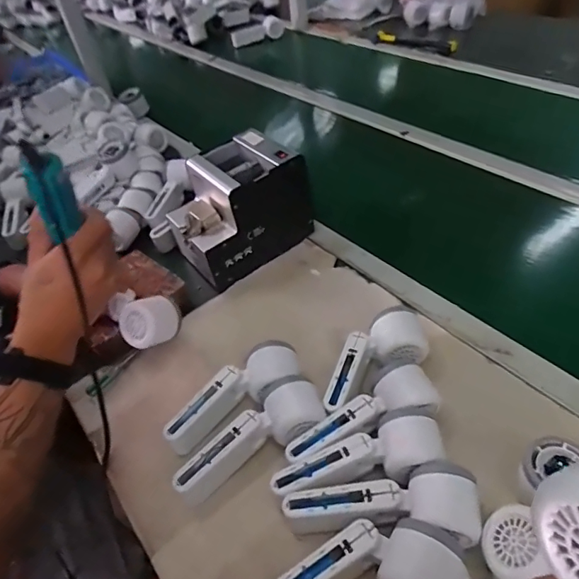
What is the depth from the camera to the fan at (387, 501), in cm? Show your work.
Opposite edges: (282, 500), (481, 516)
Actual size across the view ≈ 18.4 cm
Size in pixels = √((481 - 282)² + (516 - 500)²) = 200 px
Focal length ≈ 460 px
Distance = focal length × actual size / size in pixels = 460 × 18.4 / 200 = 42.3 cm
